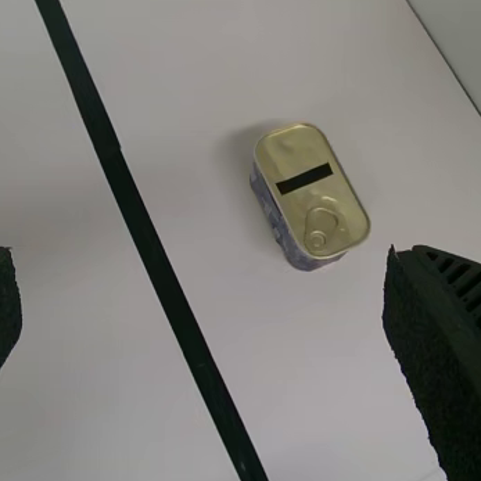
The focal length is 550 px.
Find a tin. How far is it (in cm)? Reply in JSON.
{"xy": [311, 193], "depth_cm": 38.5}
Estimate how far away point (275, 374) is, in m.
0.386
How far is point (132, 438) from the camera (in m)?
0.361
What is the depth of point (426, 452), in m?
0.381
